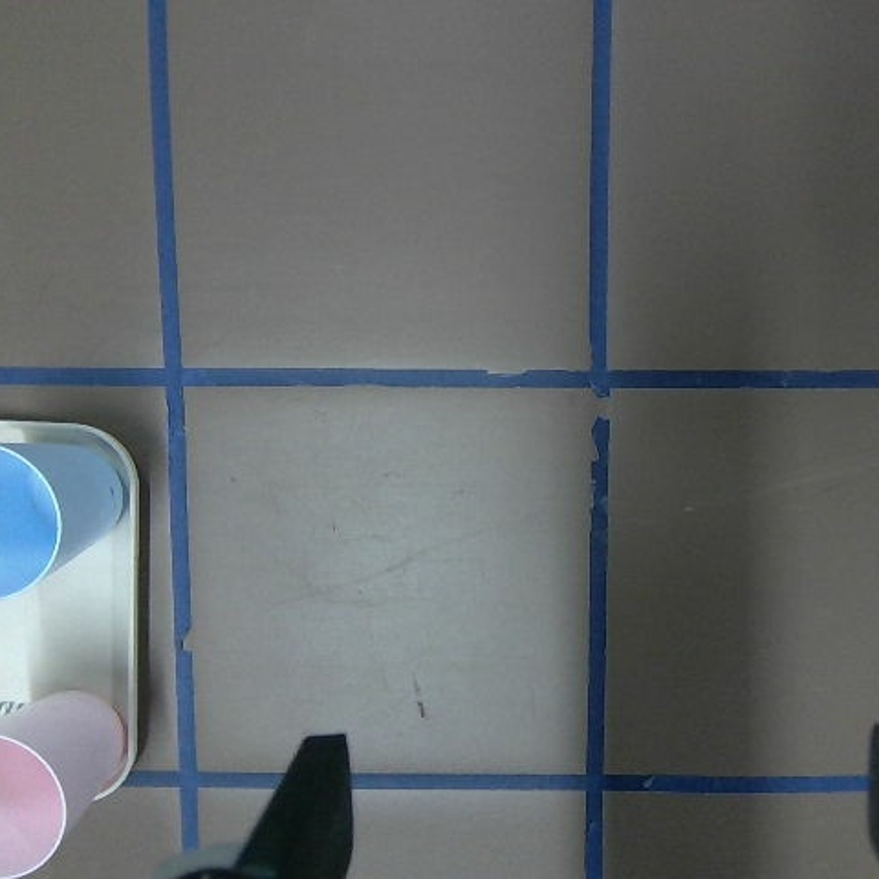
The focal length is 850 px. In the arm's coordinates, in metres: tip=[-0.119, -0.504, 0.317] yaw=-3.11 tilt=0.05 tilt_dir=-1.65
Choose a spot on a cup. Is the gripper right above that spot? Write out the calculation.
Cup: at (32, 504)
Going straight down, the gripper lands at: (563, 504)
Gap right in the image ≈ -0.290 m
Gap up in the image ≈ 0.010 m
Image right, in the arm's axes = (cos(yaw), sin(yaw)) = (cos(-3.11), sin(-3.11)) = (-1.000, -0.032)
Image up, in the arm's axes = (-sin(yaw), cos(yaw)) = (0.032, -1.000)
Move = gap right · image right + gap up · image up = -0.290 · (-1.000, -0.032) + 0.010 · (0.032, -1.000) = (0.290, -0.001) m
Target = tip + move = (-0.119, -0.504) + (0.290, -0.001) = (0.171, -0.505) m
Length of the move = √(0.290² + (-0.001)²) = 0.290 m
Lined up (within 0.02 m)? 0.290 ≥ 0.02, so no
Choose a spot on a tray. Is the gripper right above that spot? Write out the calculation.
Tray: at (68, 632)
Going straight down, the gripper lands at: (563, 504)
Gap right in the image ≈ -0.291 m
Gap up in the image ≈ -0.070 m
Image right, in the arm's axes = (cos(yaw), sin(yaw)) = (cos(-3.11), sin(-3.11)) = (-1.000, -0.032)
Image up, in the arm's axes = (-sin(yaw), cos(yaw)) = (0.032, -1.000)
Move = gap right · image right + gap up · image up = -0.291 · (-1.000, -0.032) + (-0.070) · (0.032, -1.000) = (0.289, 0.079) m
Target = tip + move = (-0.119, -0.504) + (0.289, 0.079) = (0.170, -0.425) m
Length of the move = √(0.289² + 0.079²) = 0.300 m
Lined up (within 0.02 m)? 0.300 ≥ 0.02, so no
